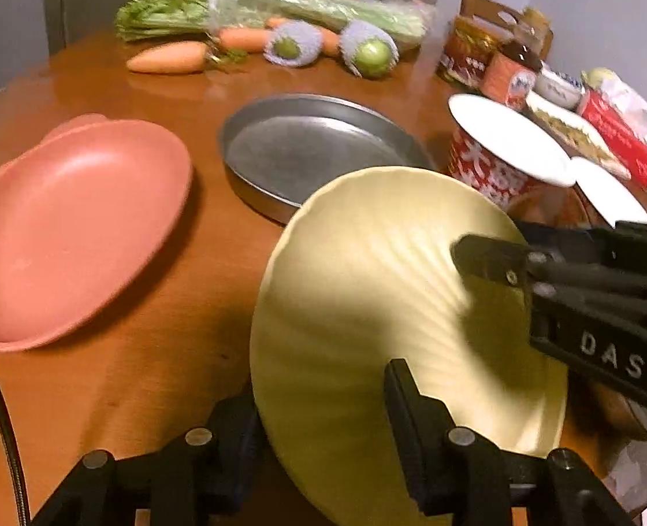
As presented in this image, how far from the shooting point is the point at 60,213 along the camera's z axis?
0.517 ft

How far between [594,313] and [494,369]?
80 mm

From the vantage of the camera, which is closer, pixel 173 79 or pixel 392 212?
pixel 392 212

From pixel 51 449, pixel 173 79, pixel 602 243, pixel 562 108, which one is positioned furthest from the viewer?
pixel 562 108

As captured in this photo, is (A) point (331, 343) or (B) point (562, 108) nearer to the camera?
(A) point (331, 343)

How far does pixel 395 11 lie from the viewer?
14.28 inches

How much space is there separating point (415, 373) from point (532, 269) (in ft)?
0.202

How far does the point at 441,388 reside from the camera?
0.440ft

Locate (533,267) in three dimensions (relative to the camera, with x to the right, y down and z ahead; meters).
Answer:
(0.074, 0.001, 0.109)

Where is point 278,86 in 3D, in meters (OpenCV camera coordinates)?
(-0.043, -0.167, 0.304)

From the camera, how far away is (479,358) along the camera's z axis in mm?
144

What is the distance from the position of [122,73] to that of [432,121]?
326mm

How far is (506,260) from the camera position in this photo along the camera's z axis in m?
0.129

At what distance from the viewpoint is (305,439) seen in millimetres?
97

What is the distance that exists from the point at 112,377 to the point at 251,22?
403 mm

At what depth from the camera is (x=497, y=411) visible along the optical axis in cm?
13.1

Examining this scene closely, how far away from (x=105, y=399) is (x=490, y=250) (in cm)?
17.1

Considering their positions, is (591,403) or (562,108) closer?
(591,403)

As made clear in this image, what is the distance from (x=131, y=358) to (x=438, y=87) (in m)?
0.434

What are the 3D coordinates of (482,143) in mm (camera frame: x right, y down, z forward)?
(97, -74, 193)

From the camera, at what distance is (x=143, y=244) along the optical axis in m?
0.147

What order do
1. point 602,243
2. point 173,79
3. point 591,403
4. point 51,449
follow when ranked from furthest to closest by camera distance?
point 173,79
point 591,403
point 602,243
point 51,449

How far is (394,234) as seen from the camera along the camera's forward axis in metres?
0.150
